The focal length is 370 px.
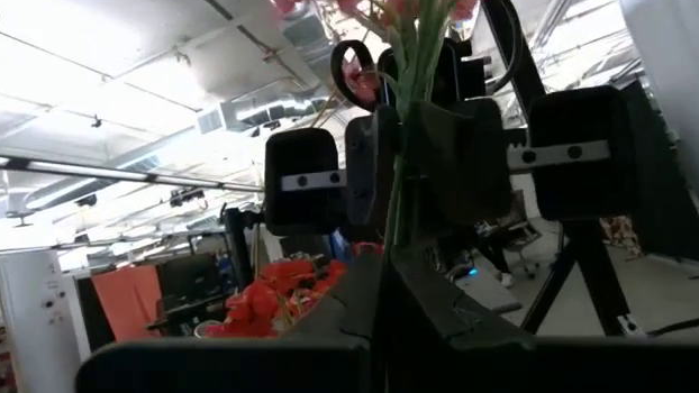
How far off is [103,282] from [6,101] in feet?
9.104

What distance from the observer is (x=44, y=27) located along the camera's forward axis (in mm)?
2478

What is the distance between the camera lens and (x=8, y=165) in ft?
8.081

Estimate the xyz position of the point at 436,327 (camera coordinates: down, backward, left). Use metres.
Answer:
(0.022, -0.062, -0.015)

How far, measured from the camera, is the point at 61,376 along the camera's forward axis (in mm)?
4462

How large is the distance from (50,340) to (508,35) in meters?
5.981

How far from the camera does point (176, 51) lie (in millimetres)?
3018

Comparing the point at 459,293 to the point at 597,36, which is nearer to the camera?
the point at 459,293

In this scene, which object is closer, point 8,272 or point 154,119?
point 154,119

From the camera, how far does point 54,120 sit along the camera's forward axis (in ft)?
10.940

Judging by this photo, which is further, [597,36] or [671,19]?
[597,36]

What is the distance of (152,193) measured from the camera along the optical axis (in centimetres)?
504.7

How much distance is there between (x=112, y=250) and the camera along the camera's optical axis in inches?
199.40

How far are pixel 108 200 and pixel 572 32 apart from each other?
6.284 meters

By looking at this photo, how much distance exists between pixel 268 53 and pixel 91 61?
1.411m

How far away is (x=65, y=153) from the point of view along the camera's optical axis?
3.744m

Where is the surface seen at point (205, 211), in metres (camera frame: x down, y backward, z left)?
(0.218, -5.219, 2.071)

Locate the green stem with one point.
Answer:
[411,92]
